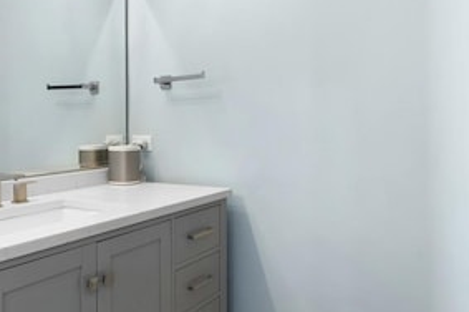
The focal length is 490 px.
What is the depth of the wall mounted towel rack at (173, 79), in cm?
211.1
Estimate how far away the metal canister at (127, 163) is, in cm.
211.1
